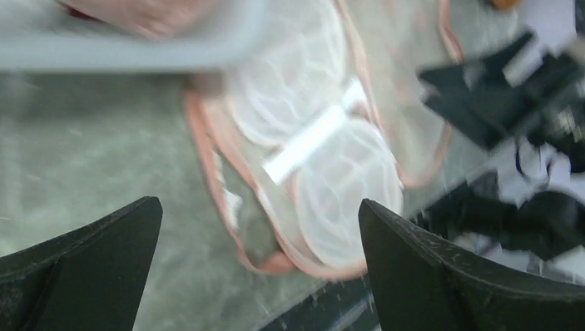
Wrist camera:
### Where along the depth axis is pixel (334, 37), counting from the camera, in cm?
35.3 cm

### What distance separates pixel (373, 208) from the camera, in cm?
12.8 cm

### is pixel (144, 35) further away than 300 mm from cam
no

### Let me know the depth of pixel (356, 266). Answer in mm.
377 mm

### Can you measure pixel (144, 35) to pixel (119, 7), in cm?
1.5 cm

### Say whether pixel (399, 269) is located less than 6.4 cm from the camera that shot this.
no

